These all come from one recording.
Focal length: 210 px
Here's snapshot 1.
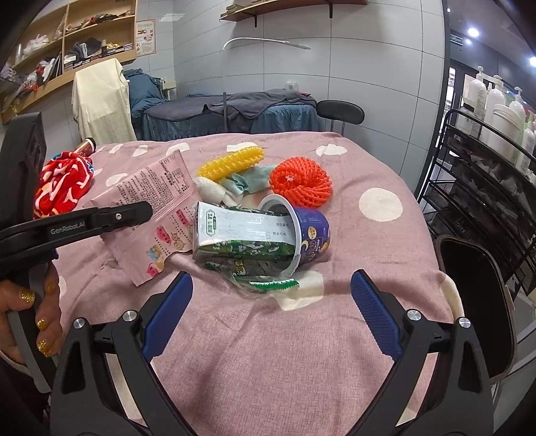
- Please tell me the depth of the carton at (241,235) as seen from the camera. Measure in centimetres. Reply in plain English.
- The estimated depth of the carton at (241,235) from the camera is 19.2cm.
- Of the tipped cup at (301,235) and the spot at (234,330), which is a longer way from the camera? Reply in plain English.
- Of the tipped cup at (301,235) and the spot at (234,330), the one sitting further away is the tipped cup at (301,235).
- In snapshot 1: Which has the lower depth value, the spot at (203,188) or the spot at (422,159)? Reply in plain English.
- Of the spot at (422,159) and the spot at (203,188), the one nearer the lens is the spot at (203,188).
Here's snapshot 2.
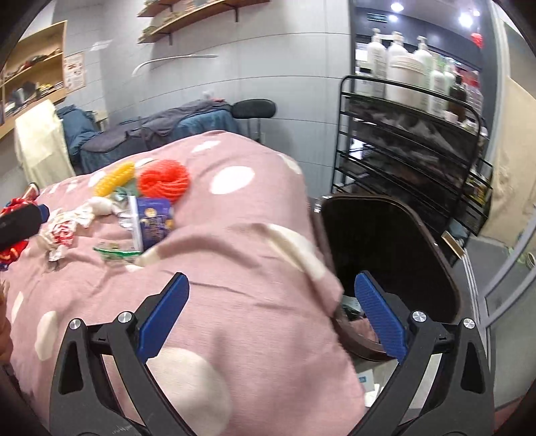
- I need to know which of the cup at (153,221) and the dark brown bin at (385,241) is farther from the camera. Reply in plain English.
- Of the pair the cup at (153,221) and the dark brown bin at (385,241), the one farther out is the dark brown bin.
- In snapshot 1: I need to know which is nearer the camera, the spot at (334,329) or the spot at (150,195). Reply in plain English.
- The nearer to the camera, of the spot at (334,329) and the spot at (150,195), is the spot at (334,329).
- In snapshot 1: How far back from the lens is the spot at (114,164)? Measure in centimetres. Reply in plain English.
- The camera sees the spot at (114,164) at a depth of 52.1cm.
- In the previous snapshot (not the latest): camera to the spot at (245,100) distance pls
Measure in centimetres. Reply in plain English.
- The distance between the camera and the spot at (245,100) comes out to 91.3cm.
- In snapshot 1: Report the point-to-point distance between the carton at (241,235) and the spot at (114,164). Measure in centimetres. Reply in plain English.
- In the real scene, the carton at (241,235) and the spot at (114,164) are separated by 62.3cm, point to point.
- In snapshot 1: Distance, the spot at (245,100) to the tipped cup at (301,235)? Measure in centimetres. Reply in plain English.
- A string stretched from the spot at (245,100) to the tipped cup at (301,235) would measure 94.4cm.
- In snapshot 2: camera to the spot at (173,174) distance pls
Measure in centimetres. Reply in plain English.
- The picture puts the spot at (173,174) at a depth of 31.4cm.
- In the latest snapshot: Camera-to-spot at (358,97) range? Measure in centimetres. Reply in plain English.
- The spot at (358,97) lies at roughly 55.1cm from the camera.
